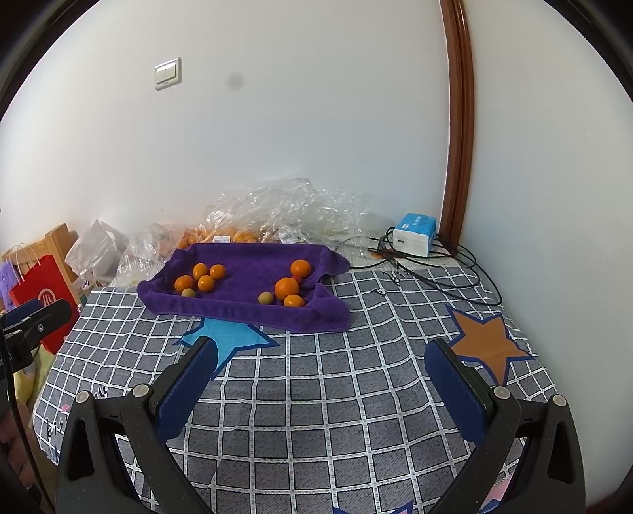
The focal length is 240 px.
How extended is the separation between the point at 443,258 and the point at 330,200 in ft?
1.02

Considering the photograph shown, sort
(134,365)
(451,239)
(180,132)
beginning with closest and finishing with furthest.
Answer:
(134,365), (180,132), (451,239)

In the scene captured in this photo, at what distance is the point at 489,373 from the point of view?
0.862 ft

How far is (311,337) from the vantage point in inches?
13.88

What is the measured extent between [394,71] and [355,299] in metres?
0.59

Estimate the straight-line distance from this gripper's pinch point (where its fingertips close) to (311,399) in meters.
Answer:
0.18

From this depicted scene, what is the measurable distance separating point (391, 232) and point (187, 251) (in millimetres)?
530

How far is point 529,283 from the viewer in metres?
0.36

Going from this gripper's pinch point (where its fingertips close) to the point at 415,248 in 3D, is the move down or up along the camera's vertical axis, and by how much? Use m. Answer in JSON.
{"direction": "up", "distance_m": 0.084}

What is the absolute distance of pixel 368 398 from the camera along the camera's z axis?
10.28 inches

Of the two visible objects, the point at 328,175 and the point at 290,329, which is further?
the point at 328,175

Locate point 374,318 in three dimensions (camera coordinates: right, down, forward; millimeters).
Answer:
(84, 77, 378)

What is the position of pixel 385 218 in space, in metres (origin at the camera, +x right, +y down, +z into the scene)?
(0.185, -0.147, 0.680)

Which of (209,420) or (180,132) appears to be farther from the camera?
(180,132)

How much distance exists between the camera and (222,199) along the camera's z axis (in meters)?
0.57

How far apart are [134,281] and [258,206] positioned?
370 mm

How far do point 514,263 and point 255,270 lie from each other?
56.4 cm

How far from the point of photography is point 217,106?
0.49 meters

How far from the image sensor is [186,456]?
18.4 centimetres

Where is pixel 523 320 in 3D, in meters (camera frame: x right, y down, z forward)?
(0.421, 0.106, 0.370)

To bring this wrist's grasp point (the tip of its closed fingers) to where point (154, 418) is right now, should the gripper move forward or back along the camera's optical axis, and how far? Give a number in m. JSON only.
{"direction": "back", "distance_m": 0.076}

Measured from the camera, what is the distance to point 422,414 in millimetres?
230

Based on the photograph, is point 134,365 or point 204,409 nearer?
point 204,409

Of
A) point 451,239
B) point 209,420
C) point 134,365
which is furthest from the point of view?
point 451,239

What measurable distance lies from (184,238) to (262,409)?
1.610ft

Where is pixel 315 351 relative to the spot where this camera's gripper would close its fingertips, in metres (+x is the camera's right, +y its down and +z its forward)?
(-0.009, 0.079, 0.202)

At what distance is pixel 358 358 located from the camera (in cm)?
31.5
